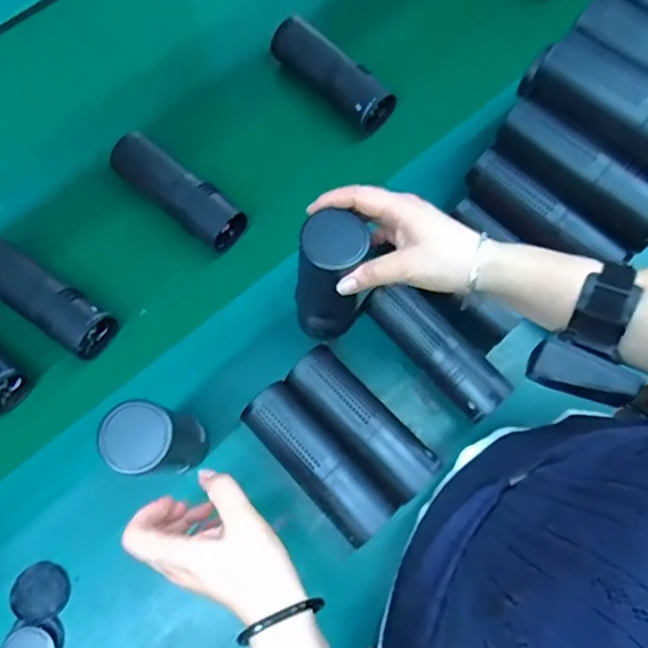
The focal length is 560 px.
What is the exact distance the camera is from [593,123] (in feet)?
1.575

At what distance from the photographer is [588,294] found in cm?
38.2

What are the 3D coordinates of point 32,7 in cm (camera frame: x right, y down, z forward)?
(-84.2, -91.2, 161.2)

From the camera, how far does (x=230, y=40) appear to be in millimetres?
1744

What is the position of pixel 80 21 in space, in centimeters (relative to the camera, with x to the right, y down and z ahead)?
(-72.5, -90.0, 166.6)

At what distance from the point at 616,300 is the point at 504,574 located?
217 millimetres

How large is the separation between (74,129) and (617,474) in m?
1.918

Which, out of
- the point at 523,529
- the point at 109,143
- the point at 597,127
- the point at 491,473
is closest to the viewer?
the point at 523,529

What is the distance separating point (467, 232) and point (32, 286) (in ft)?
1.416

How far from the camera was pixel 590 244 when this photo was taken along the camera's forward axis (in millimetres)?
521

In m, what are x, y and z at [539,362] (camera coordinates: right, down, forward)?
(0.149, 0.027, 0.387)

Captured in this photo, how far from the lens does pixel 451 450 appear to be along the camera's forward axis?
567mm

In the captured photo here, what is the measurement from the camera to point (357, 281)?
42.9 centimetres

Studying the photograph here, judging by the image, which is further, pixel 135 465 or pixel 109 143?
pixel 109 143

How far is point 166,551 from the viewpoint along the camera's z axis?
1.217ft

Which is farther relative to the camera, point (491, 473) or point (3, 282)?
point (3, 282)

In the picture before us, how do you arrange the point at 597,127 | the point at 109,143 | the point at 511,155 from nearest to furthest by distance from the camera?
the point at 597,127, the point at 511,155, the point at 109,143

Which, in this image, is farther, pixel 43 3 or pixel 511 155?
pixel 43 3

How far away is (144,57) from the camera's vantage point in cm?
176.4

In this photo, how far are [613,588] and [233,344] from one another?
1.765 ft

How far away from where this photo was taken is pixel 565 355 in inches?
15.06

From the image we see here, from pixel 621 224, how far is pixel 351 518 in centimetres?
36.4

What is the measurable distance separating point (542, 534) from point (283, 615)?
0.191 meters
